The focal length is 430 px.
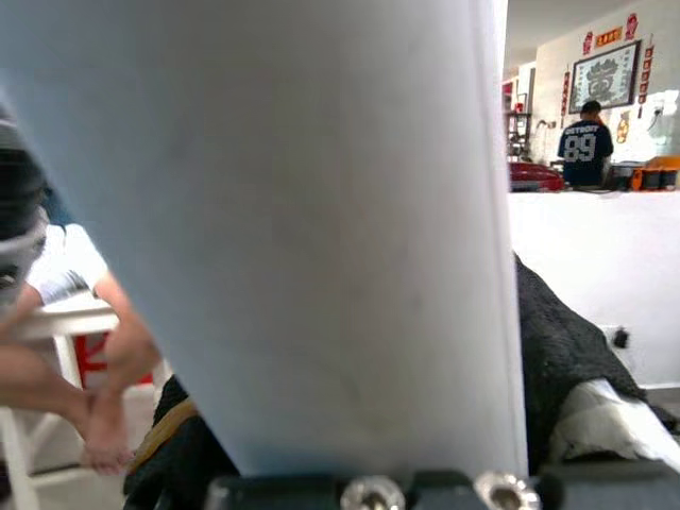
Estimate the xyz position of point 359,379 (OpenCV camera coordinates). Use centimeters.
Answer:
(0.2, 1.8, 6.1)

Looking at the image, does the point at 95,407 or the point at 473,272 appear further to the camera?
the point at 95,407

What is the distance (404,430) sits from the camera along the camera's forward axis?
0.221ft

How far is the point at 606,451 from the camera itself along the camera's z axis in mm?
68

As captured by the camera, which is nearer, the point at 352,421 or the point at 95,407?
the point at 352,421

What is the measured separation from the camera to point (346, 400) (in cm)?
6.3

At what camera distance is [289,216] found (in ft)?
0.16

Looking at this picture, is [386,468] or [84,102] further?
[386,468]

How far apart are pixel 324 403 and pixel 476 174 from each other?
1.52 inches

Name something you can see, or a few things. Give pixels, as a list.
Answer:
- person (588, 142)

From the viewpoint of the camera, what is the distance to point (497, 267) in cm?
6.3

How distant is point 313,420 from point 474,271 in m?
0.03

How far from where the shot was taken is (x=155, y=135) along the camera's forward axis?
46 millimetres

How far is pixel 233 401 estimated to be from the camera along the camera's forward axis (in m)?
0.06

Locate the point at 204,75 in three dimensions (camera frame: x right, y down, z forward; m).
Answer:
(-0.014, -0.018, 0.044)

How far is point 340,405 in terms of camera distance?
0.207ft
